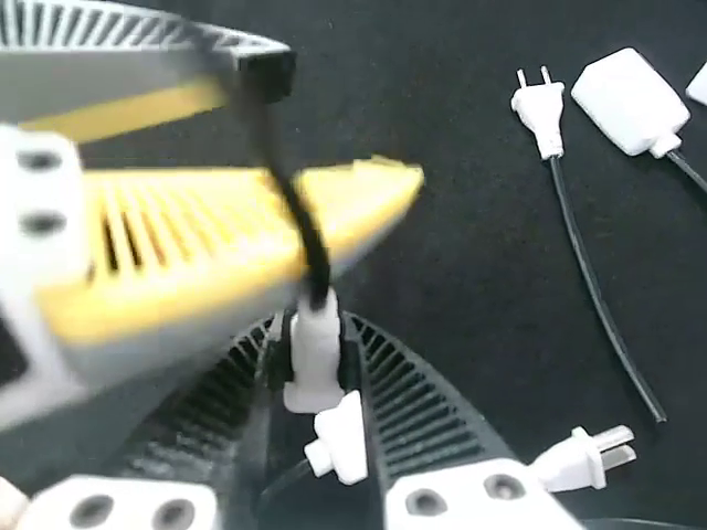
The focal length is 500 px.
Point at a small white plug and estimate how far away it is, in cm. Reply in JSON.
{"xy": [538, 104], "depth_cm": 25.9}
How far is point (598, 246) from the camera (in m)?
0.233
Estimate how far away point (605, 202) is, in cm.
24.2
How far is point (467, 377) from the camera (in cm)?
21.1
